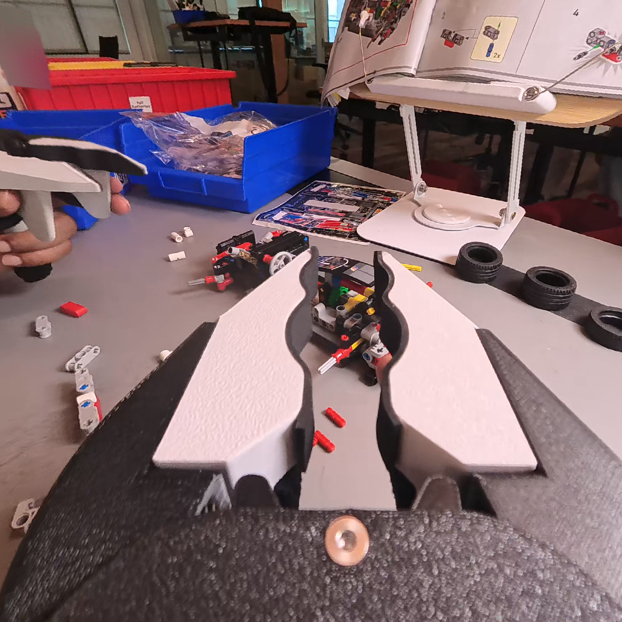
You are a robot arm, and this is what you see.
Which of these two is further from the camera: the spot at pixel [492, 362], the spot at pixel [387, 493]?
1) the spot at pixel [387, 493] 2) the spot at pixel [492, 362]
1) the spot at pixel [387, 493]
What depth would a depth sensor at the camera report for the spot at pixel [454, 196]?
1) 78.4 cm 2) 52.1 cm
2) 52.1 cm
Give the 3D distance separating the spot at pixel [492, 362] and the spot at pixel [435, 281].
1) 28.6 cm 2) 14.4 cm
1) 28.6 cm
how far away is the spot at pixel [621, 2] from the camera in this shot
1) 23.5 cm 2) 14.8 cm 3) 9.3 cm 4) 37.2 cm
1) 23.5 cm
Is it more than 10 cm from the camera to the spot at pixel [435, 281]?
1) Yes 2) No
1) Yes
is the spot at pixel [604, 110] behind the spot at pixel [450, 408] depth-wise
1) No 2) Yes
2) Yes
Say how far the spot at pixel [387, 493] is from the spot at pixel [621, 2].
1) 83.6 cm 2) 38.5 cm
2) 38.5 cm
